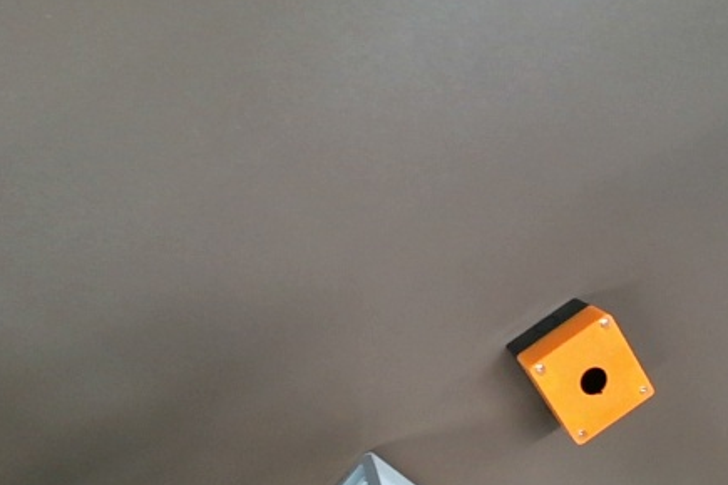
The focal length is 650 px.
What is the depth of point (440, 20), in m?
0.451
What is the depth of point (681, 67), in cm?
49.1
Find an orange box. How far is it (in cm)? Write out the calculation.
Position in the image: (576, 355)
Edge pixels: (548, 316), (619, 417)
Size in the image = √((619 - 548)² + (417 - 316)²) = 123 px
Real size ≈ 9.5 cm
Distance = focal length · real size / size in the image = 650 · 9.5 / 123 = 50.2 cm
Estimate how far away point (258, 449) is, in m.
0.507
